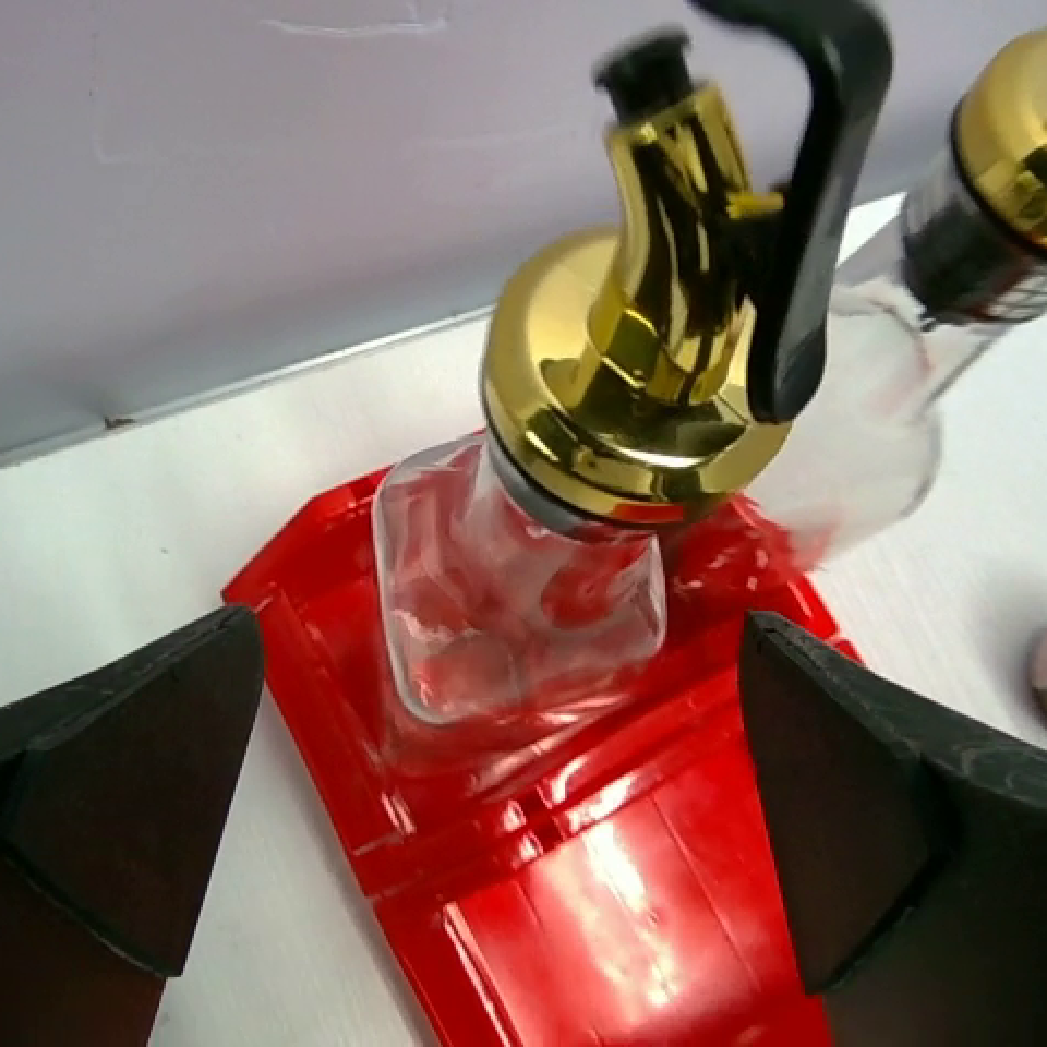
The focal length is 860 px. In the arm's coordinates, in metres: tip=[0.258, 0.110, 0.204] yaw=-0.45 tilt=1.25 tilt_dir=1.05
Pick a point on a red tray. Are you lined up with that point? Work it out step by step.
Red tray: pixel (609, 875)
Spot straight below the gripper: (400, 750)
Gap right in the image ≈ 0.082 m
Gap up in the image ≈ -0.045 m
Image right, in the arm's axes = (cos(yaw), sin(yaw)) = (cos(-0.45), sin(-0.45)) = (0.900, -0.435)
Image up, in the arm's axes = (-sin(yaw), cos(yaw)) = (0.435, 0.900)
Move = gap right * image right + gap up * image up = 0.082 * (0.900, -0.435) + (-0.045) * (0.435, 0.900) = (0.054, -0.076) m
New position = tip + move = (0.258, 0.110) + (0.054, -0.076) = (0.312, 0.034) m
Distance to move = sqrt(0.054^2 + (-0.076)^2) = 0.093 m
Lined up (within 0.02 m)? 0.093 >= 0.02, so no
